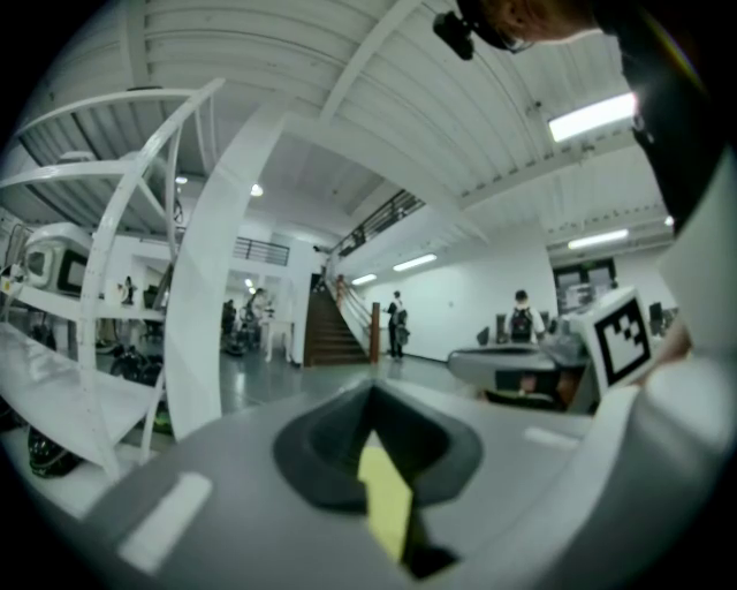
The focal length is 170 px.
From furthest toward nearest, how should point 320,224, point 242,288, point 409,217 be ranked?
point 320,224 > point 242,288 > point 409,217

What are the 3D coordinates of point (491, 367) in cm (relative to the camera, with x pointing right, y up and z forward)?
(10.3, -6.1, 12.4)

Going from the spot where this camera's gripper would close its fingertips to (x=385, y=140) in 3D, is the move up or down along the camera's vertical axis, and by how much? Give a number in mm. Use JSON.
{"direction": "up", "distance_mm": 1641}

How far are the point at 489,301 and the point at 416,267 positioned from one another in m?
2.048

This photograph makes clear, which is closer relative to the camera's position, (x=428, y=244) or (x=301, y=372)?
(x=301, y=372)

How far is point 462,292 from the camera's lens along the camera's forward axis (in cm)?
331.2

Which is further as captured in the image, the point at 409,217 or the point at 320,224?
the point at 320,224

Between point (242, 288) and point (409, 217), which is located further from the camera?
point (242, 288)

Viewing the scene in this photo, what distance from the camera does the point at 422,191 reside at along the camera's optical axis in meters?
1.827

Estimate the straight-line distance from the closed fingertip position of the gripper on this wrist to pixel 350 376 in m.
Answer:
2.588

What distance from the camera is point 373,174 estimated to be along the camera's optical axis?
4677mm

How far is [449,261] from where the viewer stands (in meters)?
3.628

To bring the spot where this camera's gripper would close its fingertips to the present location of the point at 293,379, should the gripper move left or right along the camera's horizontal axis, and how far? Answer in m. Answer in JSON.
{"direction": "left", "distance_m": 0.986}

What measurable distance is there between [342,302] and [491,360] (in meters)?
4.791

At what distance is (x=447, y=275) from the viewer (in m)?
3.649

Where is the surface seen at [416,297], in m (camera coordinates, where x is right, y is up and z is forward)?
(1.169, -0.069, 4.281)

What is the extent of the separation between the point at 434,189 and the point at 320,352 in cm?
318.6

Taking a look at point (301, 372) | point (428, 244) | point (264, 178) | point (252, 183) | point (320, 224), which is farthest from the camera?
point (320, 224)

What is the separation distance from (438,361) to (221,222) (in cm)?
407.6

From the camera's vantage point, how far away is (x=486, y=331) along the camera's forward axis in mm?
2454

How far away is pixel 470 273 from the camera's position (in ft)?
10.523

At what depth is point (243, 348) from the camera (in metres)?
2.873

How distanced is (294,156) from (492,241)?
5.483 meters

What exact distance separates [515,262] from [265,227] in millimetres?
7395

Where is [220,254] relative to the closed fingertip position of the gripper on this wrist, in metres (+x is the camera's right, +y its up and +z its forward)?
(-0.786, 0.268, 0.619)

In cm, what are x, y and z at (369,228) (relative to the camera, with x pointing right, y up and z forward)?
(-2.2, 191.0, 479.1)

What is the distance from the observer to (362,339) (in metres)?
3.991
